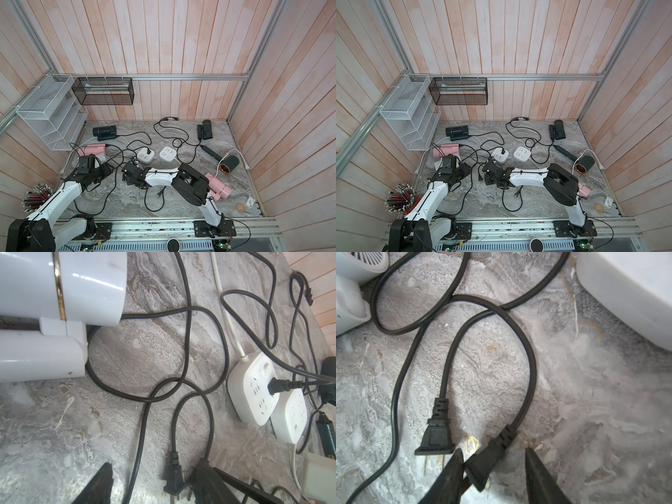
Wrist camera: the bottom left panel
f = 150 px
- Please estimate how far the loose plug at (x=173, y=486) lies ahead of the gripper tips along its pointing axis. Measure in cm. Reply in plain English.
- The gripper's remaining advance to be level with the loose plug at (x=173, y=486) is 3.4 cm.
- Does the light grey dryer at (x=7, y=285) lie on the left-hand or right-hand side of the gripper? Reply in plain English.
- In this image, the light grey dryer at (x=7, y=285) sits on the gripper's left.
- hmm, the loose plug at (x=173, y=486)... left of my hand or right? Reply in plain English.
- With the gripper as reference, the loose plug at (x=173, y=486) sits to the right.
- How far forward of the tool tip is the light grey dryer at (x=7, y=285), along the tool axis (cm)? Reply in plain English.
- Ignoring sideways offset, the light grey dryer at (x=7, y=285) is ahead of the fingertips along the gripper's axis by 2.4 cm.
